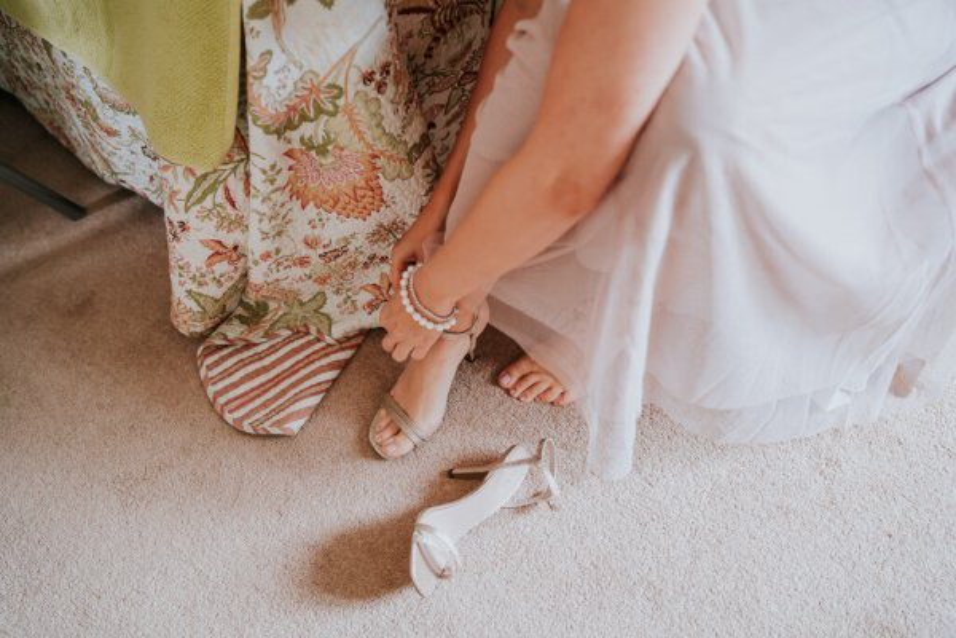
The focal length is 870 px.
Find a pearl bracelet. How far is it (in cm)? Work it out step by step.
Position in the image: (419, 307)
Opposite edges: (402, 273), (443, 330)
Apparent size = sqrt((443 - 402)**2 + (330 - 273)**2) = 70 px
True size ~ 7.2 cm
Distance from the camera = focal length * true size / apparent size = 870 * 7.2 / 70 = 89.5 cm
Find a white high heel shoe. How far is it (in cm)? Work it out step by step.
Position in the image: (475, 511)
Opposite edges: (410, 570), (553, 444)
Apparent size = sqrt((553 - 410)**2 + (570 - 444)**2) = 191 px
True size ~ 19.9 cm
Distance from the camera = focal length * true size / apparent size = 870 * 19.9 / 191 = 90.6 cm
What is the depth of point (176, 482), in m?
0.944
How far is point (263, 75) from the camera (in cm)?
75.9
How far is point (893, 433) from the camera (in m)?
0.989
